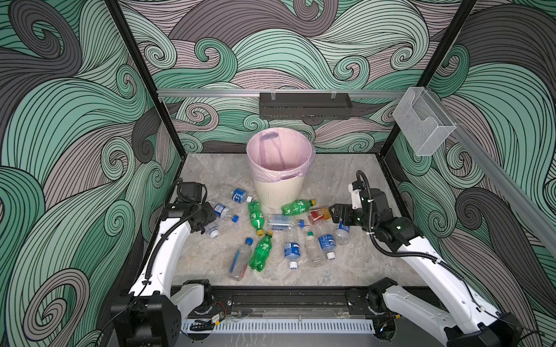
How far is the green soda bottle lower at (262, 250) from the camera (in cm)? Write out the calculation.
True span: about 16.4 cm
Edge pixels: (253, 269), (272, 232)
Span in pixels = sqrt((272 - 253)^2 + (269 - 232)^2) = 42 px
Focal length: about 210 px
Distance from the camera = focal length * true span / span in pixels = 210 * 16.4 / 42 = 82.0 cm
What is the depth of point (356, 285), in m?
0.794
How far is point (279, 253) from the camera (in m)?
0.864
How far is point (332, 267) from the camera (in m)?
0.832
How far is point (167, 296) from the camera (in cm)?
39.1
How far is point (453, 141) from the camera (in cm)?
78.7
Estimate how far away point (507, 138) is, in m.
0.608
